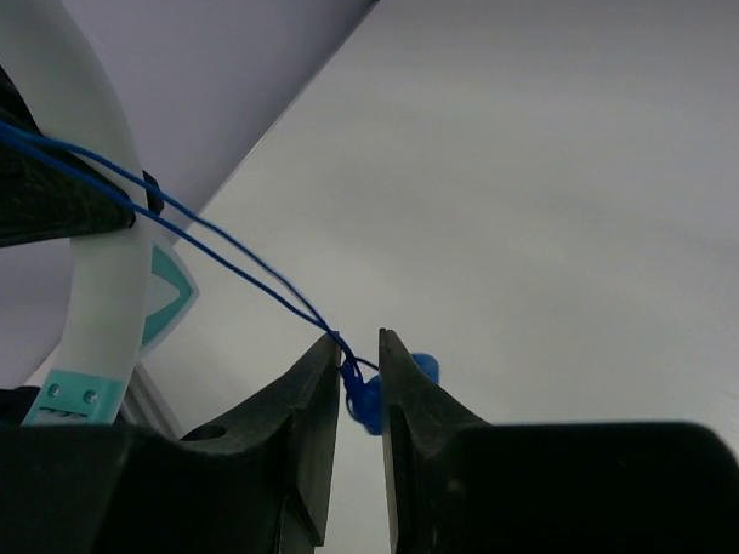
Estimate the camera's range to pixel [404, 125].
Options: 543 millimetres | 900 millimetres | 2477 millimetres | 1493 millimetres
543 millimetres

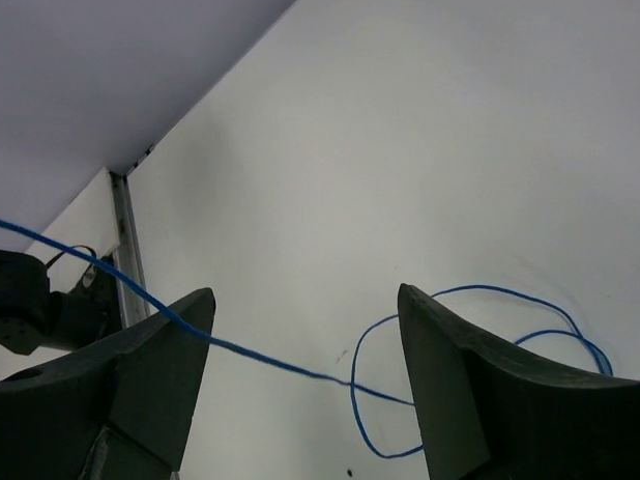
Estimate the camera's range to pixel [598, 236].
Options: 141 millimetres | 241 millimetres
241 millimetres

